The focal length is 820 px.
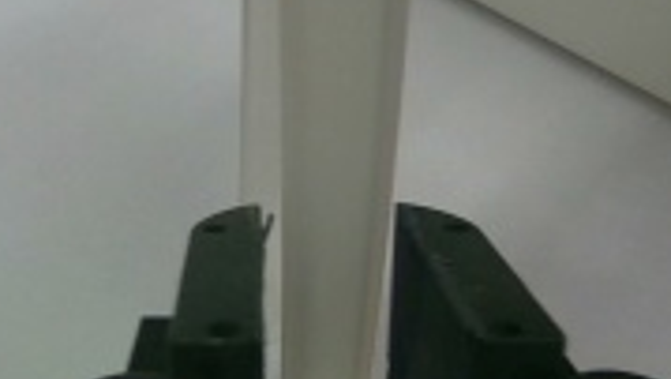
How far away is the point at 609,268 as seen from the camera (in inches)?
9.32

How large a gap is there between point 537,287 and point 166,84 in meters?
0.129

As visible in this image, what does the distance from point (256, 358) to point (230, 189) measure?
0.531 ft

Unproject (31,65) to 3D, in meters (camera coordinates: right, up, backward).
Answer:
(-0.098, 0.040, -0.257)

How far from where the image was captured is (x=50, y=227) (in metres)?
0.216

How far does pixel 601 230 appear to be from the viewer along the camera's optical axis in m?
0.246

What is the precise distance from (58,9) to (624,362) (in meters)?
0.211

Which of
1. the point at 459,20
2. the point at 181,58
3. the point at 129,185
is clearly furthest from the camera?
the point at 459,20

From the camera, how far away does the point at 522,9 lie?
29.3 centimetres

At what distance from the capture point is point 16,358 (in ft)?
0.620

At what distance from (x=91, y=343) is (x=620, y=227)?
0.508 feet

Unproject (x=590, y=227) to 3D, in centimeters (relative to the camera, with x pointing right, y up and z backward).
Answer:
(7.4, -1.1, -24.6)

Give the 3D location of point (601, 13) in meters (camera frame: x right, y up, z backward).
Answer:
(0.085, 0.057, -0.274)

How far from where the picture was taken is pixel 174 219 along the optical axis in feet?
0.738

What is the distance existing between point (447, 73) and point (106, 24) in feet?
0.386

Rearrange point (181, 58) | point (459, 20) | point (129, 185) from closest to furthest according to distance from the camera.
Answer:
1. point (129, 185)
2. point (181, 58)
3. point (459, 20)

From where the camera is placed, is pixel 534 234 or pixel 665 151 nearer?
pixel 534 234

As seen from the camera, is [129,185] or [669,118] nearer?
[129,185]

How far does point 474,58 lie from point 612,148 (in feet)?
0.184

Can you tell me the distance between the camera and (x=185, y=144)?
0.244 m

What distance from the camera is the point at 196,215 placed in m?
0.227

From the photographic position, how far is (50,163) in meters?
0.231
